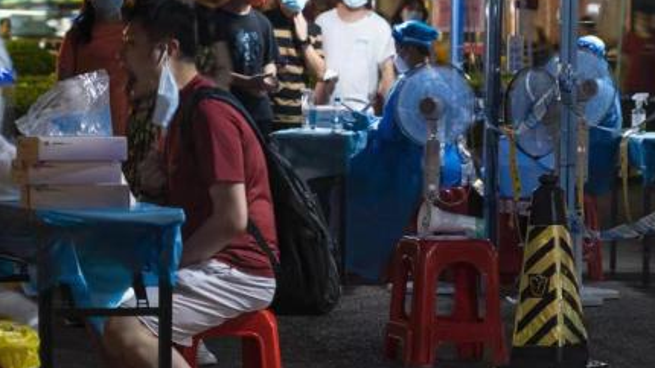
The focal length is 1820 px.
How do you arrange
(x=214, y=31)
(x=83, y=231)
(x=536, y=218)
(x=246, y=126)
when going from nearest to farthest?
(x=83, y=231) < (x=246, y=126) < (x=536, y=218) < (x=214, y=31)

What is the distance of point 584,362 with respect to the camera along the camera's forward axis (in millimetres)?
8596

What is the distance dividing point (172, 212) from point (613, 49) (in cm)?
2004

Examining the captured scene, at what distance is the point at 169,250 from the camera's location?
5413 millimetres

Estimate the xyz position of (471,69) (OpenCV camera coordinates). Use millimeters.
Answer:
(1584, -1267, 20062)

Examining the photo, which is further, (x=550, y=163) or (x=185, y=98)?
(x=550, y=163)

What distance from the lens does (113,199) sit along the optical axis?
5.52 meters

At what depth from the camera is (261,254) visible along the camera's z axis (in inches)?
250

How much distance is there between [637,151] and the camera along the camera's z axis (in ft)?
39.9

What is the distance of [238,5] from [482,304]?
7.70ft

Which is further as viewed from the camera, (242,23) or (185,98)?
(242,23)

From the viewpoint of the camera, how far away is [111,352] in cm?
624

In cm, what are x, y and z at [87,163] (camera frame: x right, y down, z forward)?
(-73, -6, 552)

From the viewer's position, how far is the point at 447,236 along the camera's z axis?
9.29m

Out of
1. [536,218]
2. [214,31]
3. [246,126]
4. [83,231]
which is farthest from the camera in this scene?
[214,31]

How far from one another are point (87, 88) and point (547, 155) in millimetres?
4996

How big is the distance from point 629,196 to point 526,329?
1107 cm

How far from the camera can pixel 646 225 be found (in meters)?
8.68

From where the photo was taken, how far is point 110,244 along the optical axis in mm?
5415

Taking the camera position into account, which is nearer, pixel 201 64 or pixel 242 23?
pixel 201 64

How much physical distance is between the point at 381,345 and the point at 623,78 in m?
13.7

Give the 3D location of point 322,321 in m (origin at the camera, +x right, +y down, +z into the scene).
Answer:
(-0.03, 0.80, 10.52)

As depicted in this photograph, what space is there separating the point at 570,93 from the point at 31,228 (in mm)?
4142
